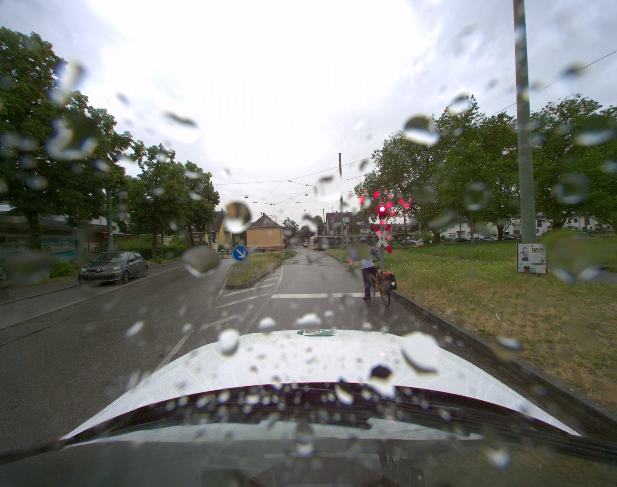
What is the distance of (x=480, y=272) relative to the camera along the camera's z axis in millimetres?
7029

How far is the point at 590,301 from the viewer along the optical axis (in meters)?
4.71

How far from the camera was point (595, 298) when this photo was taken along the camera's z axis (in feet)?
15.8

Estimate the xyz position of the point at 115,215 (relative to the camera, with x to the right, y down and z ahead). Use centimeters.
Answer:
(-1746, -232, 2038)

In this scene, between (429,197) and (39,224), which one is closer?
(39,224)

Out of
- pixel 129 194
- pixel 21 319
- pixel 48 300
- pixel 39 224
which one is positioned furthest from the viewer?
pixel 129 194

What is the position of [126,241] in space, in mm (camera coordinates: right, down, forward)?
(-25035, -135, 31090)

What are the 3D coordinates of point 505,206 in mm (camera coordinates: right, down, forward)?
(25443, -4719, 30546)

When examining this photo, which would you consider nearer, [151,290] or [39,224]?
[151,290]

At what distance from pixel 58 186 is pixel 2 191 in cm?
227

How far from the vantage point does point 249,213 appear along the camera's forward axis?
8872 millimetres

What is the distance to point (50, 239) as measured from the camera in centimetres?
1881

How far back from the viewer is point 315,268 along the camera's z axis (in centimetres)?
1375

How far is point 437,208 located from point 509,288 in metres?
23.5

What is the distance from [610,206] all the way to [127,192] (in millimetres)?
49996

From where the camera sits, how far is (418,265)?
26.3 ft

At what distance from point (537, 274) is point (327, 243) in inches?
1706

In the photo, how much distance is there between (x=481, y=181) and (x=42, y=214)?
30.2 m

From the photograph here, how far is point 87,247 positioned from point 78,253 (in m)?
1.00

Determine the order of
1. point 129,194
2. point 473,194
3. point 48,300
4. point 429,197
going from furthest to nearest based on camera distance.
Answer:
point 429,197 → point 129,194 → point 473,194 → point 48,300

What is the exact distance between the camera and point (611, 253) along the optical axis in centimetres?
1098

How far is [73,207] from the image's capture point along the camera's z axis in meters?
15.4

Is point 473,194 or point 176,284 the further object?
point 473,194
